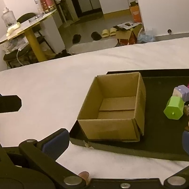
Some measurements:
The bed at (54, 78) or the spot at (3, 77), farther from camera?
Answer:
the spot at (3, 77)
Estimate the real-world distance between the bed at (54, 78) and the black tray at (167, 148).
Answer:
0.691 m
Say how far the cardboard box at (113, 108) is from the lilac cube at (182, 92).
Answer:
0.232 m
When you look at this photo, can you tell me which of the two, the lilac cube at (182, 92) or the black tray at (167, 148), is positioned farther away from the camera that took it?
Answer:
the lilac cube
Give the depth of the green hexagonal block at (172, 108) relative to the camera.
Answer:
0.451 m
The cardboard box at (113, 108): more than 1 m from the lens or not? Write 1 for yes and 0 for no.
Answer:
0
Estimate the depth separation of the spot at (16, 162) relative to the spot at (178, 185).
Answer:
0.031 m
